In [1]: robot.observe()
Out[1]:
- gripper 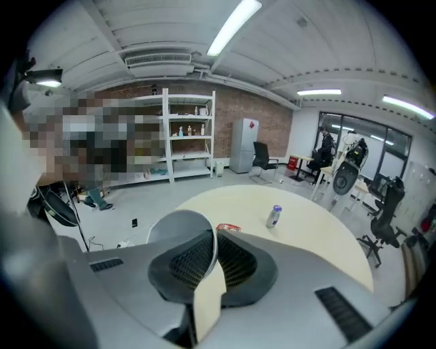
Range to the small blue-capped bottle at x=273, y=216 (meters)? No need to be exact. 0.4 metres
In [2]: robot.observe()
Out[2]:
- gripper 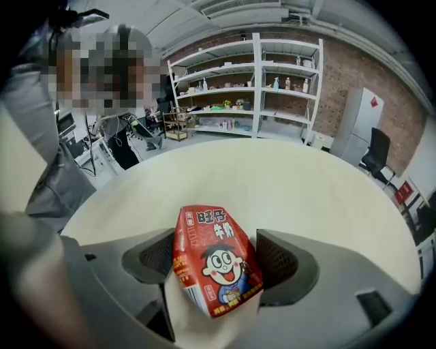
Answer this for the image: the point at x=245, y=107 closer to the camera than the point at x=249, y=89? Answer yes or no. No
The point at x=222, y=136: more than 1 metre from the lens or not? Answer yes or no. Yes
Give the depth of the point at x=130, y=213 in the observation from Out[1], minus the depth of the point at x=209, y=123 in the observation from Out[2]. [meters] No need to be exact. -1.3 metres
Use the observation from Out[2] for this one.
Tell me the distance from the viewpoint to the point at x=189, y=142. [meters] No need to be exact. 2.2 metres
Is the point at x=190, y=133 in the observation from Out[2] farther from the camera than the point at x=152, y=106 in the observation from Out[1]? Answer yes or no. Yes
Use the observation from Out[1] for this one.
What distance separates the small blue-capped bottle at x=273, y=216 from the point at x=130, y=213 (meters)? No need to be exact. 1.9 metres
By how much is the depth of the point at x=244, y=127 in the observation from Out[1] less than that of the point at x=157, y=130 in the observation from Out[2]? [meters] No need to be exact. 0.6 metres
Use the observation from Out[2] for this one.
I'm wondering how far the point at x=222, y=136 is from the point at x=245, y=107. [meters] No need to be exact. 0.8 metres
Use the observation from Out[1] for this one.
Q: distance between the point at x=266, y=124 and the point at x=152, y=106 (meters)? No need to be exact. 3.6 metres
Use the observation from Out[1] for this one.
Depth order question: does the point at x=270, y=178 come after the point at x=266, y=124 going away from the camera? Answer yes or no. No
